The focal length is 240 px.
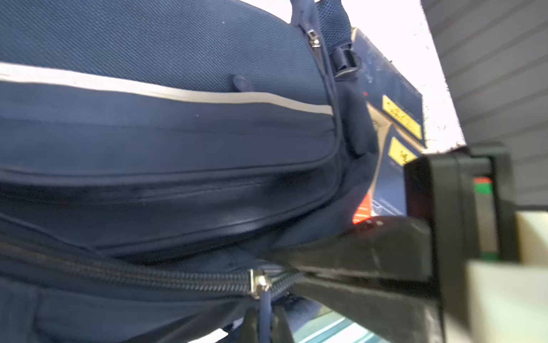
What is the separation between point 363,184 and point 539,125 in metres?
0.554

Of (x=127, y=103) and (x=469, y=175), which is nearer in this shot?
(x=469, y=175)

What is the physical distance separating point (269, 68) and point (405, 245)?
0.142m

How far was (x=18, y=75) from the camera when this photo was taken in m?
0.095

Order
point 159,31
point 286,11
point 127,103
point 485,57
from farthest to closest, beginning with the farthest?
point 485,57, point 286,11, point 159,31, point 127,103

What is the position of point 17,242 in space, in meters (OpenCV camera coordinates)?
(-0.093, 0.024, 0.081)

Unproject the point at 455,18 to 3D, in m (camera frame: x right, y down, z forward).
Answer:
(0.431, -0.341, 0.613)

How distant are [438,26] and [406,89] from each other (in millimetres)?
328

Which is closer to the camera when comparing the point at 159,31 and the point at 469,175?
the point at 469,175

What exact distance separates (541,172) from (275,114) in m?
0.640

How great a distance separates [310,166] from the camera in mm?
170

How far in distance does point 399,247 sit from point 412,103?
1.410ft

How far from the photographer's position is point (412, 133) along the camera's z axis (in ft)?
1.351

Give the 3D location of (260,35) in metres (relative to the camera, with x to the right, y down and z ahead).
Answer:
(-0.011, -0.093, 0.181)

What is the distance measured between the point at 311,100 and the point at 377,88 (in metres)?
0.253

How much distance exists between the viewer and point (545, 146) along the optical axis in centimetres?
50.4

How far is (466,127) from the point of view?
606mm

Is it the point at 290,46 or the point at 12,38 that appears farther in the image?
the point at 290,46

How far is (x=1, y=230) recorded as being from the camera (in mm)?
80

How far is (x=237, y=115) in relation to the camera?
14.8 cm

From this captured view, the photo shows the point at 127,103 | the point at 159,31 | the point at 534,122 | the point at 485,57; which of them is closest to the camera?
the point at 127,103

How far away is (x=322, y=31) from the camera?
0.839ft

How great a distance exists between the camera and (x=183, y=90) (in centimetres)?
13.4
